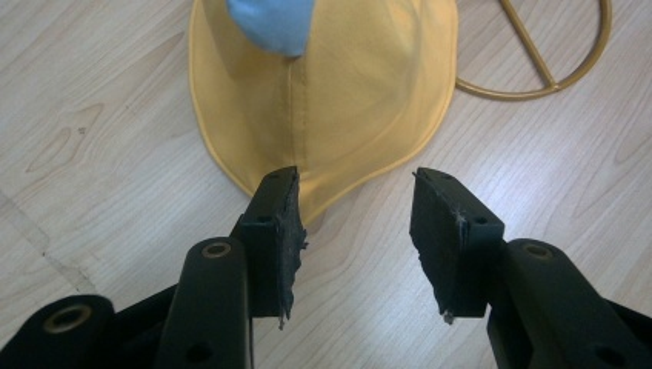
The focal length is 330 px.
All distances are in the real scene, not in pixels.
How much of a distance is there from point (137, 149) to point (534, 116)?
266 mm

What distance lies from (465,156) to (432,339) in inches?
4.60

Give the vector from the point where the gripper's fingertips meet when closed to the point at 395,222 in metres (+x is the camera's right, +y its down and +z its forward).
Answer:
(0.035, 0.016, 0.098)

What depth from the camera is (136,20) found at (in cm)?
23.1

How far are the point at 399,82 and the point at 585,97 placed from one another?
169 mm

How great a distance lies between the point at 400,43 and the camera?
0.14 metres

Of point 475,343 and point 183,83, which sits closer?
point 475,343

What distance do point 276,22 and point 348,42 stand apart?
3.3 cm

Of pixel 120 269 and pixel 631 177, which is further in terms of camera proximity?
pixel 631 177

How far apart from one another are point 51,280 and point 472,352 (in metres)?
0.26

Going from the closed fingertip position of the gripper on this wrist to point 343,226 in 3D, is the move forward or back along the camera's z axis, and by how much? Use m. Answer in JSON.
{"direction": "forward", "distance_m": 0.096}

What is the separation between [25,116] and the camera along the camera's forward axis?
216 mm

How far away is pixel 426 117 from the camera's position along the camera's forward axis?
207mm

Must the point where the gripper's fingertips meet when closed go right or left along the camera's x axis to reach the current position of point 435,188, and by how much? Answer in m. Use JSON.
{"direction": "right", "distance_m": 0.020}

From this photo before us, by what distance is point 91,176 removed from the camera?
210 millimetres

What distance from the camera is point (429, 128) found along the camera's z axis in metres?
0.21

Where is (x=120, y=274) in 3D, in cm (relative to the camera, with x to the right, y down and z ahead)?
(-12.4, 5.4, 20.1)

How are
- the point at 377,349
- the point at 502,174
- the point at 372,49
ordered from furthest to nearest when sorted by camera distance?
the point at 502,174
the point at 377,349
the point at 372,49

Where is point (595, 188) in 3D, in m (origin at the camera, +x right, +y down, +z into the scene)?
(0.179, 0.002, 0.220)

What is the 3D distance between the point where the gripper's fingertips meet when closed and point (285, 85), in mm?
54

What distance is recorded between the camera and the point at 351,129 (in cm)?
15.7

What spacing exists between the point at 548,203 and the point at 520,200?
1.9cm

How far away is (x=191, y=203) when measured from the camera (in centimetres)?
20.9

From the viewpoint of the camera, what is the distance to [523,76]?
0.23m

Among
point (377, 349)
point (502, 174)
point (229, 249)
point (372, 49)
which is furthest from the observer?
point (502, 174)

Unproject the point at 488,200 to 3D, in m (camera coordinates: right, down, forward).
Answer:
(0.105, 0.010, 0.215)

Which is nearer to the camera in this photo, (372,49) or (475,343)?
(372,49)
